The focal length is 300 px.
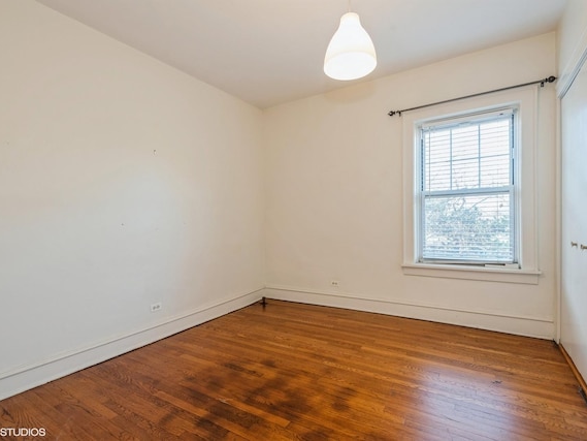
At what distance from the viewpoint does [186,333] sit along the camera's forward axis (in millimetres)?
3173

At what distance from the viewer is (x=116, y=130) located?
2700 millimetres

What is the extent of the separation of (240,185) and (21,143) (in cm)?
238

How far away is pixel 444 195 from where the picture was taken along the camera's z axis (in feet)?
11.0

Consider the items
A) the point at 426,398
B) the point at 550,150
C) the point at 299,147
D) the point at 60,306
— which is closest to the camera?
the point at 426,398

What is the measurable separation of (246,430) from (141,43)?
10.8 feet

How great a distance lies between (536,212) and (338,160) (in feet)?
7.05

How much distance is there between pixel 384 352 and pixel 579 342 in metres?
1.36

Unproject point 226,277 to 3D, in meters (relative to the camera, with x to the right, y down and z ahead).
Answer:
(-0.88, 0.74, 3.87)

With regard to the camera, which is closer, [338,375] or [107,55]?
[338,375]

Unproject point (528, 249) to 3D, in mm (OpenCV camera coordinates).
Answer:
(2256, 278, 2869)

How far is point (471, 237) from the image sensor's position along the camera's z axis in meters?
3.21

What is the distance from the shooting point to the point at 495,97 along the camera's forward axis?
299cm

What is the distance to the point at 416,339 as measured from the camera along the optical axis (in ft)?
9.42

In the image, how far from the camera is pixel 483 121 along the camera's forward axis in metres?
3.14

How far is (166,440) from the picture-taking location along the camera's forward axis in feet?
5.21

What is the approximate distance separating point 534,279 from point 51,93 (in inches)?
177

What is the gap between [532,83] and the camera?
9.23 feet

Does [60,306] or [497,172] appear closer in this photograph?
[60,306]

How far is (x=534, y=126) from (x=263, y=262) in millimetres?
3589

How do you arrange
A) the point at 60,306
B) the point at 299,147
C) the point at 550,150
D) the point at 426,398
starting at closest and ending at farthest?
the point at 426,398 → the point at 60,306 → the point at 550,150 → the point at 299,147

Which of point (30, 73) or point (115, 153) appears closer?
point (30, 73)

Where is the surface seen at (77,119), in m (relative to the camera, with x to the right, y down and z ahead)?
(-1.79, -0.84, 2.44)
